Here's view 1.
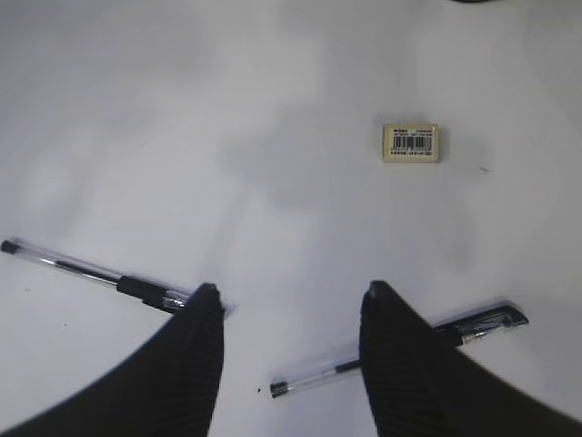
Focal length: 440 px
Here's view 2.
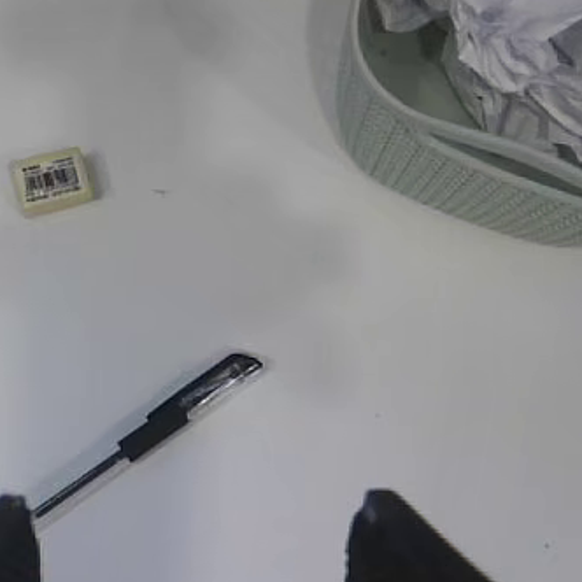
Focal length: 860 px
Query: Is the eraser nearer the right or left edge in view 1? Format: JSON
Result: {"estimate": "right"}
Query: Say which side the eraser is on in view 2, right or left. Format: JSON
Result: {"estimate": "left"}
